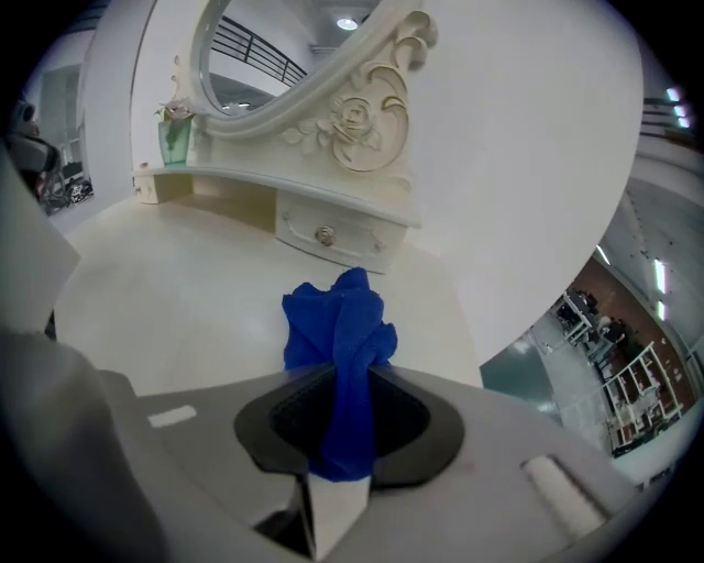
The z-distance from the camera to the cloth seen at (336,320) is 11.3 cm.
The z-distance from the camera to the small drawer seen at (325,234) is 19.2 cm.
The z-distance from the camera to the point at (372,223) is 17.7 cm.
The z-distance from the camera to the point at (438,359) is 15.1 cm.
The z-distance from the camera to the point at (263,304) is 15.5 cm.
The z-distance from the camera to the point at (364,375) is 9.4 cm.
